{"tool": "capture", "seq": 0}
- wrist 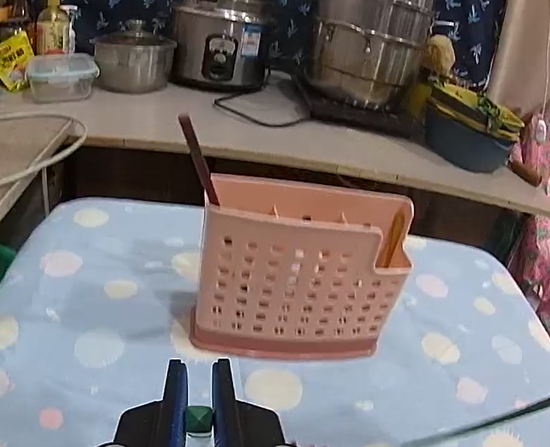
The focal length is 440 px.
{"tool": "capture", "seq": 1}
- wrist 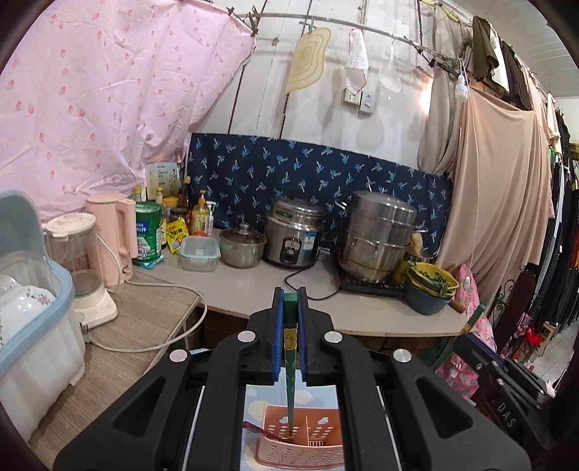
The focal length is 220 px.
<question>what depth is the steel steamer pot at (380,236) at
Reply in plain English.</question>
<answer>Judging by eye, the steel steamer pot at (380,236) is 741 mm from the camera.</answer>
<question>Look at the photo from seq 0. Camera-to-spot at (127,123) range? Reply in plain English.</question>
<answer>The spot at (127,123) appears at a camera distance of 718 mm.</answer>
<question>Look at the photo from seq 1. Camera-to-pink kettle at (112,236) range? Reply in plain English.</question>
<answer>The range from the camera to the pink kettle at (112,236) is 438 mm.</answer>
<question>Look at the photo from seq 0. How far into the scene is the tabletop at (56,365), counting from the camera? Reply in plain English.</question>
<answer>The distance between the lens and the tabletop at (56,365) is 323 mm.</answer>
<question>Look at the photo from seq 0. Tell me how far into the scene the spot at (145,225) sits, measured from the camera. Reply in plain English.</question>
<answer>Seen from the camera, the spot at (145,225) lies at a depth of 530 mm.</answer>
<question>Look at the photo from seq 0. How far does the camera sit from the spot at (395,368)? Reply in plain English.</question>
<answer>The spot at (395,368) sits 403 mm from the camera.</answer>
